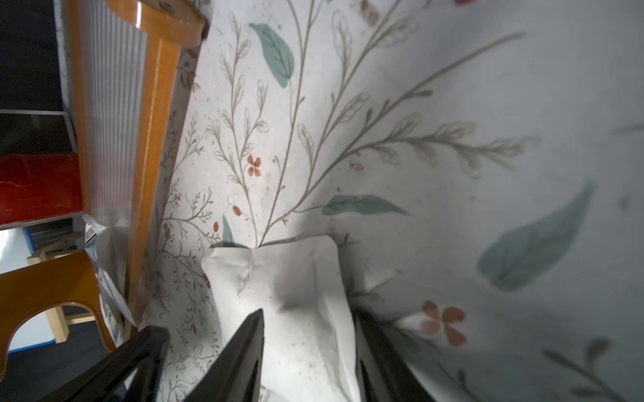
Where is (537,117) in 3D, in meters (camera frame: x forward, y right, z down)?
(0.054, 0.054, -0.018)

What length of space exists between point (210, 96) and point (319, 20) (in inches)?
3.18

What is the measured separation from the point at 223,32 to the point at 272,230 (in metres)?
0.099

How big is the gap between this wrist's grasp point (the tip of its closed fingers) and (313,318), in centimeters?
1.0

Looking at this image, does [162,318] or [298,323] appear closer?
[298,323]

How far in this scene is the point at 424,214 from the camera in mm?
73

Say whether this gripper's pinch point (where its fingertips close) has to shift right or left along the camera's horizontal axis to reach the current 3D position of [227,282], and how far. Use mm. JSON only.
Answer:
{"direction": "left", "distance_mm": 53}

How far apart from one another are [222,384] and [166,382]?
1.278ft

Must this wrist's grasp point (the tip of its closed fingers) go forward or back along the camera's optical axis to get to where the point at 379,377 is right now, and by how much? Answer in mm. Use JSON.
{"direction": "back", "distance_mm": 25}

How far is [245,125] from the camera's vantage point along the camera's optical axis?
11.9cm

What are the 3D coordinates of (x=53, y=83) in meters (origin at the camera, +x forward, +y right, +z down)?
(0.430, -0.494, -0.202)

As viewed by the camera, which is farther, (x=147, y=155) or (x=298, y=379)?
(x=147, y=155)

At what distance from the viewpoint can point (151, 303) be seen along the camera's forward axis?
0.299m

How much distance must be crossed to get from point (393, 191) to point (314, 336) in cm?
7.3

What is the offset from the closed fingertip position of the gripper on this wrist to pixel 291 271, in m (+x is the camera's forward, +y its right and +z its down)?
(0.015, -0.011, -0.016)

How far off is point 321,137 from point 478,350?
0.282 ft

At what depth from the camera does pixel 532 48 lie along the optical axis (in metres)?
0.052

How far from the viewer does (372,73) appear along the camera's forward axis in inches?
2.95

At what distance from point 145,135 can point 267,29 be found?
0.108 m

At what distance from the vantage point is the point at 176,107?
0.151 meters

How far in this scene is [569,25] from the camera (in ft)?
0.158

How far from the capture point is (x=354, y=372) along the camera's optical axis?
0.314ft

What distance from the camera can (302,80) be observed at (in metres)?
0.092

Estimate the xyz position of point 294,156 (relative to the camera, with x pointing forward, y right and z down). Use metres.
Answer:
(0.102, -0.008, -0.017)

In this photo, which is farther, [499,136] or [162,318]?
[162,318]

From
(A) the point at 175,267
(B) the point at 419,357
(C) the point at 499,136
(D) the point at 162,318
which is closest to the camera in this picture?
(C) the point at 499,136

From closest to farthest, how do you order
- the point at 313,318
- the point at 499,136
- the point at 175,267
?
the point at 499,136, the point at 313,318, the point at 175,267
